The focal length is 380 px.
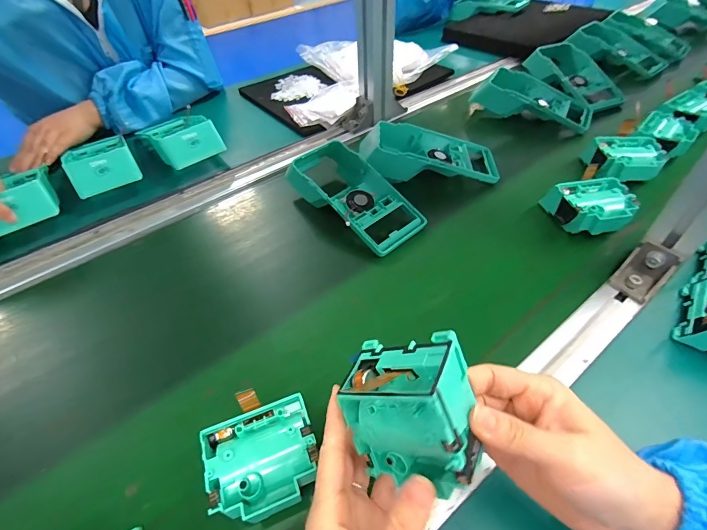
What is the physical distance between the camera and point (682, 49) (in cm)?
79.5

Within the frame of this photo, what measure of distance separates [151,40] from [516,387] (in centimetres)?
78.5

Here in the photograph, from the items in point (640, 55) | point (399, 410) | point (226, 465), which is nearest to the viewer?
point (399, 410)

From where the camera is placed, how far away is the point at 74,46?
23.69 inches

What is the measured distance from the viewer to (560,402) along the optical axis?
0.674 feet

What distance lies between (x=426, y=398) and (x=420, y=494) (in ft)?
0.141

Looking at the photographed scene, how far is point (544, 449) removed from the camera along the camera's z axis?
18.6cm

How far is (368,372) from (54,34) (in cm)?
72.7

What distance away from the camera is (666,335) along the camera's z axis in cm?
33.6

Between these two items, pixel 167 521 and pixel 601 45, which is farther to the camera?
pixel 601 45

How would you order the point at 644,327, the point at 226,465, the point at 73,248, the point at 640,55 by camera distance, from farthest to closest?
the point at 640,55 > the point at 73,248 > the point at 644,327 > the point at 226,465

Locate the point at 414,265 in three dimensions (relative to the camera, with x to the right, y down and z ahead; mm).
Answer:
(68, 0, 417)

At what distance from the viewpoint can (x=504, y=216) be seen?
0.475 m

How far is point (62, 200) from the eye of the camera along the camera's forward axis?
0.488 metres

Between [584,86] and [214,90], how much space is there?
0.697 m

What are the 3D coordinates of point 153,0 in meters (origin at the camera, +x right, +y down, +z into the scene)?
(-0.334, -0.441, 0.626)

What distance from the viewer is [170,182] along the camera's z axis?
1.770ft

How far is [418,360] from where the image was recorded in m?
0.212

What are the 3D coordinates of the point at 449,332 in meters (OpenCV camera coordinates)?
(0.054, 0.038, 0.209)

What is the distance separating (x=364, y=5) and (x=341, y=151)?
21.1cm

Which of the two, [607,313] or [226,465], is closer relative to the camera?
[226,465]

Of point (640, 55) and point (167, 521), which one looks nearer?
point (167, 521)

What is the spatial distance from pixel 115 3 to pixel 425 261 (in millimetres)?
651
